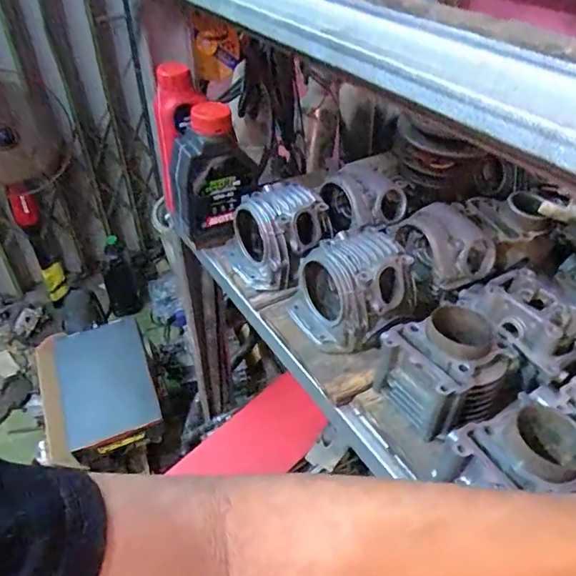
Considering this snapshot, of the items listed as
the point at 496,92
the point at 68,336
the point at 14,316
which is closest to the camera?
the point at 496,92

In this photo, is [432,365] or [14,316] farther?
[14,316]

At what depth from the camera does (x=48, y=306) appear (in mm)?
2072

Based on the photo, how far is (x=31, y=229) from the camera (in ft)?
6.49

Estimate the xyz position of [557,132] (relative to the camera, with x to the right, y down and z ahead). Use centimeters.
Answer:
(11.5, -6.6, 21.4)

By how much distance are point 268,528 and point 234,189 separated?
20.02 inches

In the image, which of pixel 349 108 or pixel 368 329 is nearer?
pixel 368 329

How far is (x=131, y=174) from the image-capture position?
2074 mm

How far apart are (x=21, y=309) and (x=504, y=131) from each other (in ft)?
6.91

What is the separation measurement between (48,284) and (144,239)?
0.51m

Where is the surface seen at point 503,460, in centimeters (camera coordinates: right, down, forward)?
(18.4, 14.8, 42.9)

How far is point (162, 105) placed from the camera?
633 millimetres

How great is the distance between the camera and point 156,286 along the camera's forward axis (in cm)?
206.8

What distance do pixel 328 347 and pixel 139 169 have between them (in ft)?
5.57

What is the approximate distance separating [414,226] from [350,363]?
20.3 cm

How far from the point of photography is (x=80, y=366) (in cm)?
151.6

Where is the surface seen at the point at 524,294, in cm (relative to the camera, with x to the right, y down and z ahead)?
(26.6, 0.7, 56.3)

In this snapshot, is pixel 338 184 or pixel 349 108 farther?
pixel 349 108

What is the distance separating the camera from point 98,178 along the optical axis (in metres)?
2.26

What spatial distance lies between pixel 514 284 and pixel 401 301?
0.14 m

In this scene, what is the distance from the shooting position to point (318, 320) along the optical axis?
1.995 ft

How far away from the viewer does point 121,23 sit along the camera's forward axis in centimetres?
130.2

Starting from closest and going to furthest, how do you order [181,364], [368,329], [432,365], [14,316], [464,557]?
[464,557] < [432,365] < [368,329] < [181,364] < [14,316]
